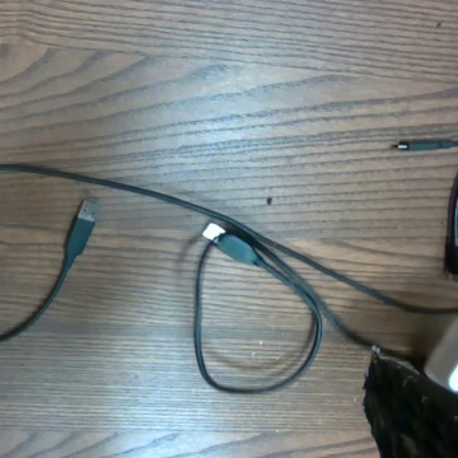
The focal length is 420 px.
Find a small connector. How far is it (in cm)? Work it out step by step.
Pixel: (230, 243)
Endpoints: (207, 228), (258, 262)
Apparent size = √((258 − 207)² + (262 − 228)²) = 61 px
Physical size ≈ 4.6 cm
Depth = focal length × physical size / apparent size = 420 × 4.6 / 61 = 31.7 cm
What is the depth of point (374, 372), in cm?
9.3
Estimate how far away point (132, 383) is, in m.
0.320
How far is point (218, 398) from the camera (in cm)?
32.9
